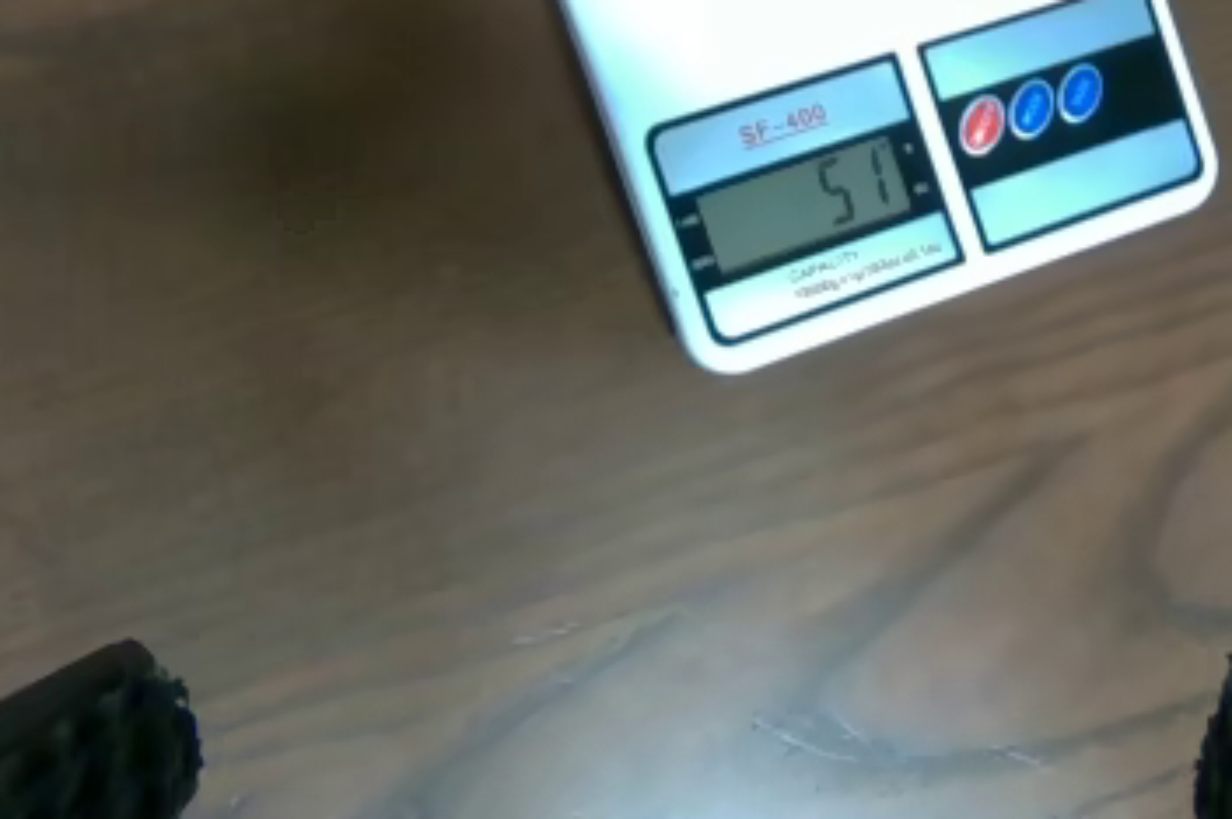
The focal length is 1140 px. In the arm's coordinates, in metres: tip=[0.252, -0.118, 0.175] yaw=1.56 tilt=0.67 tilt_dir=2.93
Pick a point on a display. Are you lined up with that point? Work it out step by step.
Display: at (831, 197)
Going straight down, the gripper lands at: (585, 615)
Gap right in the picture ≈ 0.055 m
Gap up in the picture ≈ 0.102 m
Picture right, in the arm's axes = (cos(yaw), sin(yaw)) = (cos(1.56), sin(1.56)) = (0.011, 1.000)
Picture up, in the arm's axes = (-sin(yaw), cos(yaw)) = (-1.000, 0.011)
Move = gap right × picture right + gap up × picture up = 0.055 × (0.011, 1.000) + 0.102 × (-1.000, 0.011) = (-0.101, 0.056) m
Target = tip + move = (0.252, -0.118) + (-0.101, 0.056) = (0.151, -0.062) m
Distance to move = √((-0.101)² + 0.056²) = 0.115 m
Lined up (within 0.02 m)? 0.115 ≥ 0.02, so no
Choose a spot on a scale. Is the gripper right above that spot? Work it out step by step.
Scale: at (880, 33)
Going straight down, the gripper lands at: (585, 615)
Gap right in the picture ≈ 0.066 m
Gap up in the picture ≈ 0.143 m
Picture right, in the arm's axes = (cos(yaw), sin(yaw)) = (cos(1.56), sin(1.56)) = (0.011, 1.000)
Picture up, in the arm's axes = (-sin(yaw), cos(yaw)) = (-1.000, 0.011)
Move = gap right × picture right + gap up × picture up = 0.066 × (0.011, 1.000) + 0.143 × (-1.000, 0.011) = (-0.142, 0.068) m
Target = tip + move = (0.252, -0.118) + (-0.142, 0.068) = (0.110, -0.050) m
Distance to move = √((-0.142)² + 0.068²) = 0.157 m
Lined up (within 0.02 m)? 0.157 ≥ 0.02, so no
